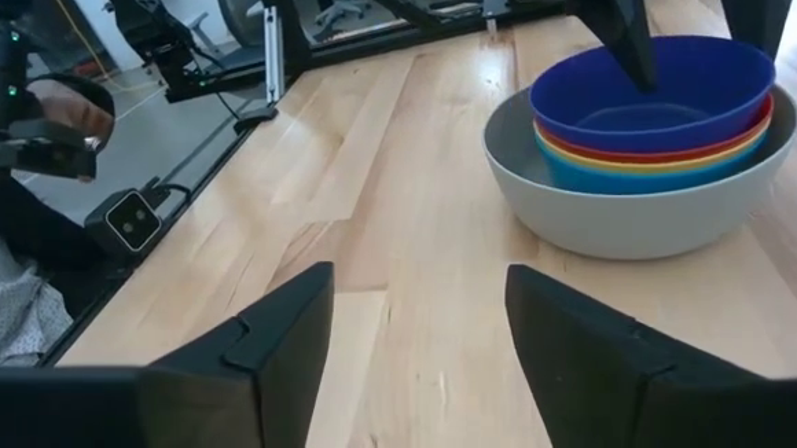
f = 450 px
in this photo, which way does the light blue bowl at pixel 575,177 have to slide to end up at the dark blue bowl at pixel 715,70: right or left?
right

Which side of the image would the red bowl at pixel 764,116 move toward on its way to the light blue bowl at pixel 575,177, the left or the right?
left

Which sideways direction is away from the grey bowl at pixel 654,226 for the gripper, left or right?
left

In the camera frame, which vertical direction should the end effector take to avoid the red bowl at pixel 764,116: down or up?
down

